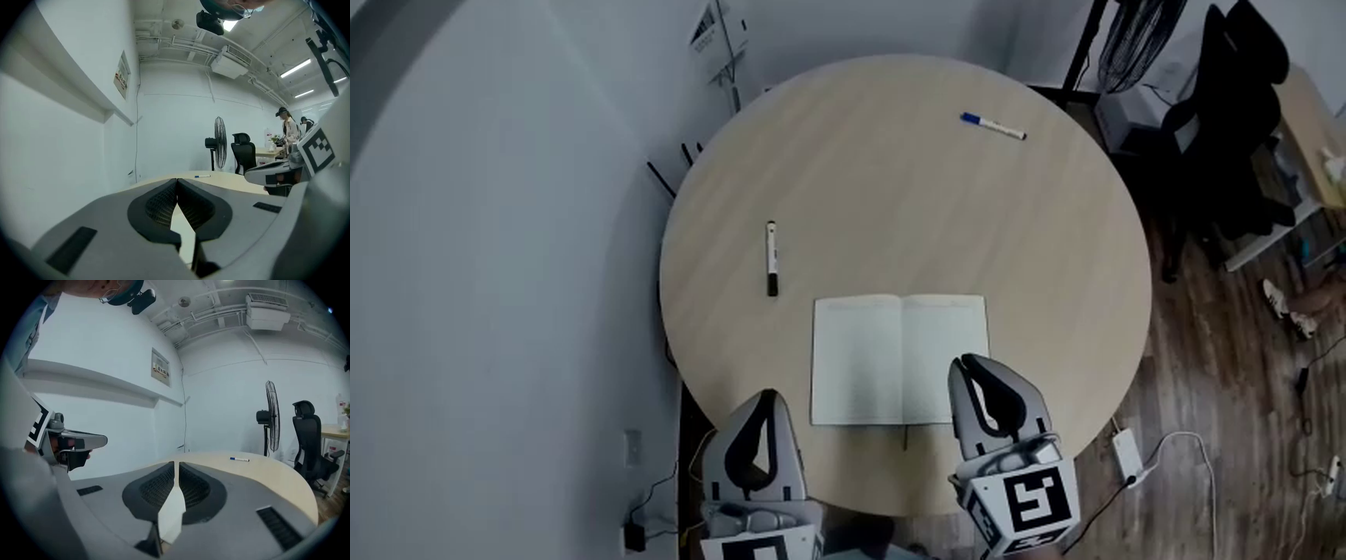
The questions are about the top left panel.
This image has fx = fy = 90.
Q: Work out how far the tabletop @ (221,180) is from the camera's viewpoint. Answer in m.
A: 0.64 m.
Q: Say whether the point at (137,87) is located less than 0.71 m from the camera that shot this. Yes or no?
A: No.
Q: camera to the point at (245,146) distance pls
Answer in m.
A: 1.09 m.
